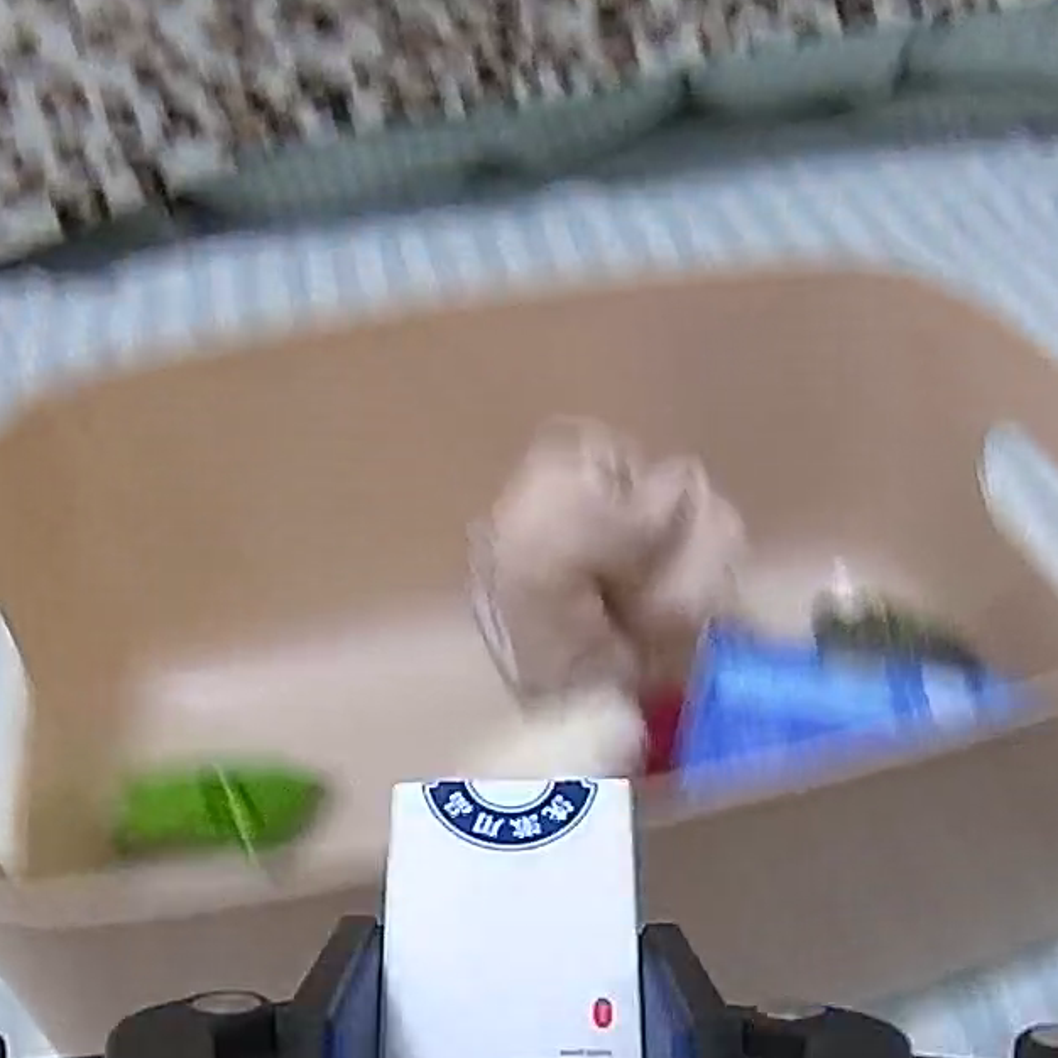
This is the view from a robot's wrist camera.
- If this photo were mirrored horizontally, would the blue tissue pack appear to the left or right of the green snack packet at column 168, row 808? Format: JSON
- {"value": "left"}
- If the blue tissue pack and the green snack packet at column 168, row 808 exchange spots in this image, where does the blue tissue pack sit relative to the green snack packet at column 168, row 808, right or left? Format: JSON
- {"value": "left"}
